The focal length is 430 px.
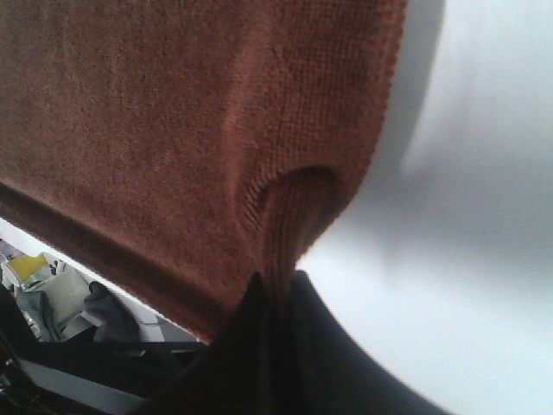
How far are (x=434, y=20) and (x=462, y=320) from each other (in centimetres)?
9.2

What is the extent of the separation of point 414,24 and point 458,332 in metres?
0.098

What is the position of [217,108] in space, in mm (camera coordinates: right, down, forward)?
(-20, -29, 147)

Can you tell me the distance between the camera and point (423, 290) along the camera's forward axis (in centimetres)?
14.2

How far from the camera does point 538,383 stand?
135 millimetres

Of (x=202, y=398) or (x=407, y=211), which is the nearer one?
(x=202, y=398)

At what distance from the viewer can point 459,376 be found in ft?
0.500

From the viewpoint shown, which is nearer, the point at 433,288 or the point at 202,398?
the point at 202,398

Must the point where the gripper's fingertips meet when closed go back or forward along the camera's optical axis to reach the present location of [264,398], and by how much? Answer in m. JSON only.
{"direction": "back", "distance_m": 0.056}

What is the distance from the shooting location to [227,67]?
138 mm

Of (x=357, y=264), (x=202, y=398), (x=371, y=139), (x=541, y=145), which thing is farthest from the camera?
(x=357, y=264)

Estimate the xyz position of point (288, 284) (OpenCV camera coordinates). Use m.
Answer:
(0.003, 0.022, 0.105)

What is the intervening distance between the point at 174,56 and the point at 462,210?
10.4 cm

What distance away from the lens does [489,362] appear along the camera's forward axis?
0.465 feet

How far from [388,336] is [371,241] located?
0.043 m

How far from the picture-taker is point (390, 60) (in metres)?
0.108

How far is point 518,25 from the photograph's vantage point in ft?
0.300

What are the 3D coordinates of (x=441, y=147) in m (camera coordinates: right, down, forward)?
(0.043, -0.012, 0.114)

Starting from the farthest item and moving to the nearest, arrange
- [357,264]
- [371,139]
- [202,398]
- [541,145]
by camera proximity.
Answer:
[357,264] → [371,139] → [541,145] → [202,398]

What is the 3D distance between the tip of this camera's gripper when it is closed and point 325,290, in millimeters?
53

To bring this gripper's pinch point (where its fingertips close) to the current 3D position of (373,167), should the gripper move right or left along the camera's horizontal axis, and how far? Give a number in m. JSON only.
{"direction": "right", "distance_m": 0.029}

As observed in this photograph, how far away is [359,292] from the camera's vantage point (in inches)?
6.27

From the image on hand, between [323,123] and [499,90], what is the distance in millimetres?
43

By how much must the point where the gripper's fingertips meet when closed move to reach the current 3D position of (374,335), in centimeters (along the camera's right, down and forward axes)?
(3.7, 2.4, 4.6)

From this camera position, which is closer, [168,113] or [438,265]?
[438,265]

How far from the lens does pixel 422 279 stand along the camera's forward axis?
140mm

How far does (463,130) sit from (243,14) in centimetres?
6.9
